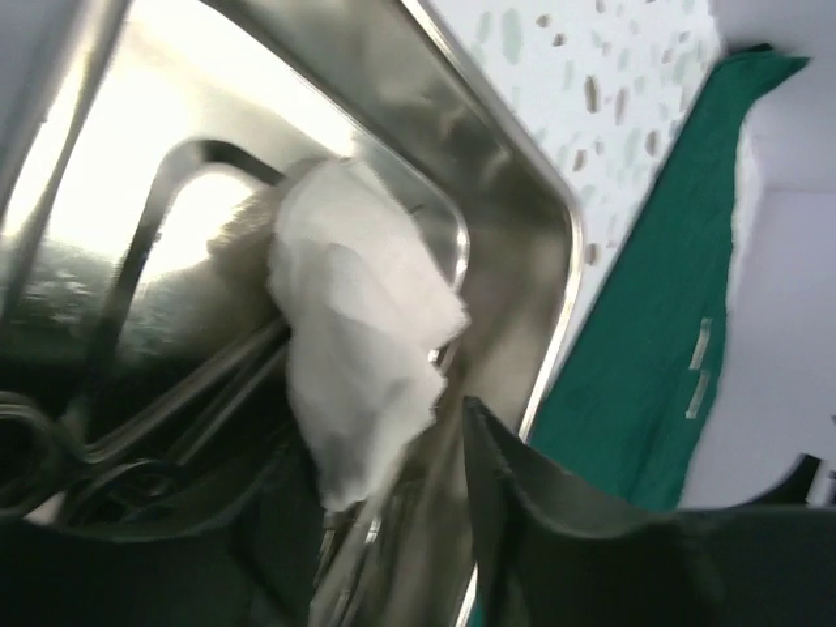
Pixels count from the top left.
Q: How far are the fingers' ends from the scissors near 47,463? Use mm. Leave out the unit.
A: 83
